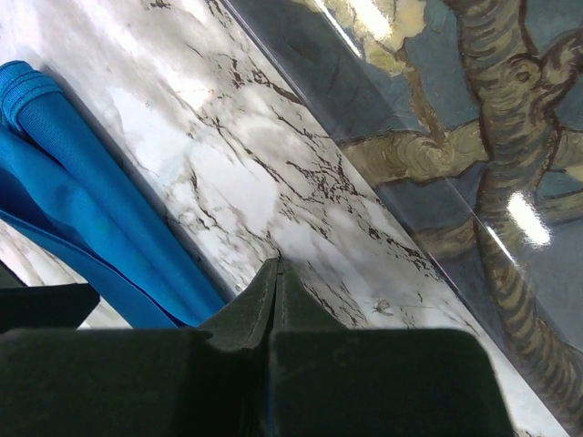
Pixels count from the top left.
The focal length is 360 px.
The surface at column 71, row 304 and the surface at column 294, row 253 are 13.7 centimetres apart.
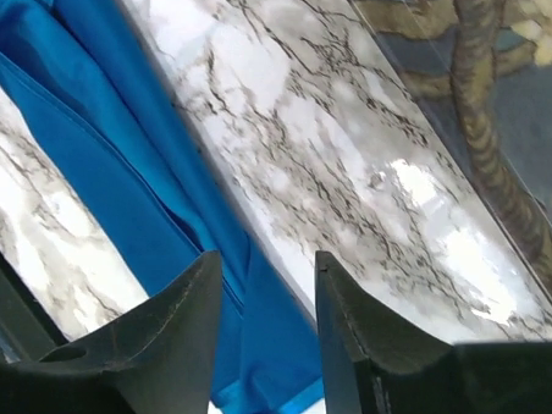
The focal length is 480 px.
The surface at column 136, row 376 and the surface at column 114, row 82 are 19.1 centimetres apart.
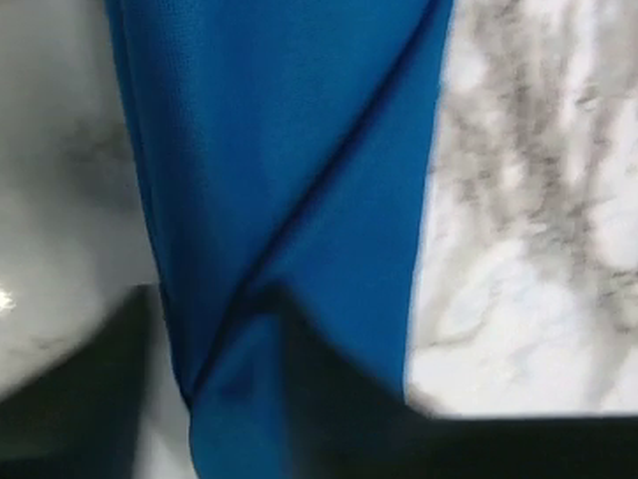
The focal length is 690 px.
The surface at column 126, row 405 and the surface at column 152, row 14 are 6.9 centimetres apart.
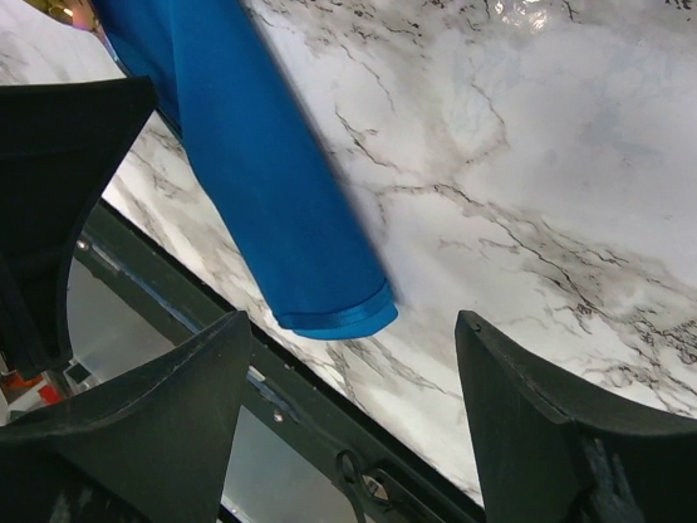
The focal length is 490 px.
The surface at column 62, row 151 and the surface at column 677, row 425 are 21.2 centimetres apart.
